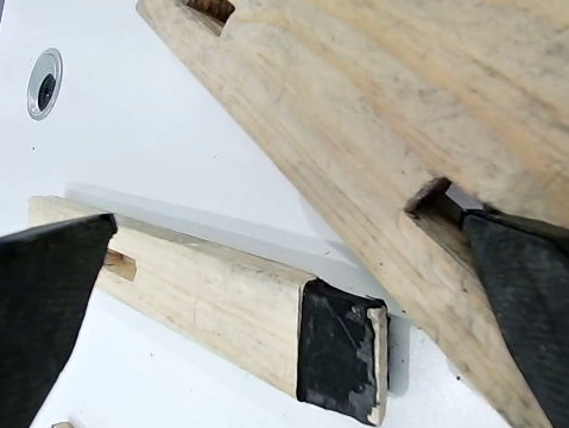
pixel (509, 13) depth estimate:
82mm.
camera depth of pixel (457, 14):
89mm.
depth separation pixel (13, 382) to pixel (250, 364):
56mm.
pixel (504, 188) vs pixel (263, 206) nearer:
Pixel (504, 188).
viewer distance to pixel (310, 109):
110mm.
